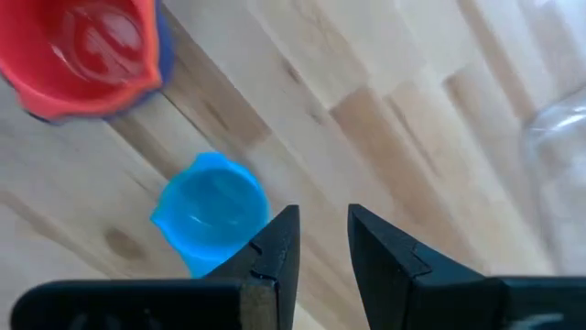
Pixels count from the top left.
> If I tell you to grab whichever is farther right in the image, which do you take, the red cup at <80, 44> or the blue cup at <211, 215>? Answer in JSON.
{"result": "the blue cup"}
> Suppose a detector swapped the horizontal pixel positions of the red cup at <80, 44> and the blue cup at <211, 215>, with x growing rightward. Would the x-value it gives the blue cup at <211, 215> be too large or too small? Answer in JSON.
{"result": "too small"}
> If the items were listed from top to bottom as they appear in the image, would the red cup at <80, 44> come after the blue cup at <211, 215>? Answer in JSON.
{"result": "no"}
